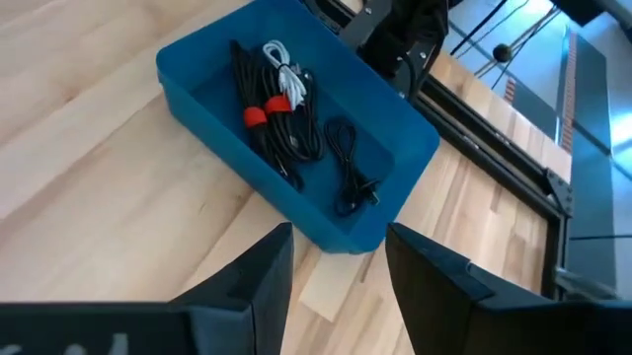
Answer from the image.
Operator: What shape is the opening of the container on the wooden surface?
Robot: A rectangle with rounded corners
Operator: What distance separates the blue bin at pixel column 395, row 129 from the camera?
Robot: Its depth is about 15.8 inches.
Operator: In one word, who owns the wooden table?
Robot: Unknown
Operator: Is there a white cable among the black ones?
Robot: Yes, a white cable lies with the black ones.
